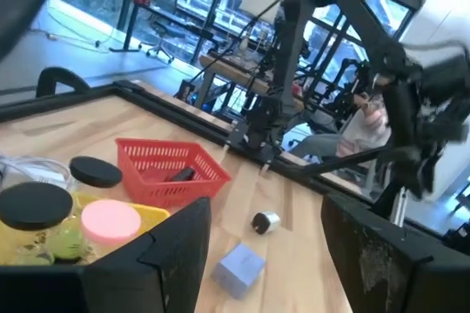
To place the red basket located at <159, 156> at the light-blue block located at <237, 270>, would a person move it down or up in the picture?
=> down
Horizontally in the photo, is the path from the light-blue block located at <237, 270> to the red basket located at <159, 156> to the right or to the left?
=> left
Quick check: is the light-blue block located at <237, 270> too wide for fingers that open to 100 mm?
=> No.
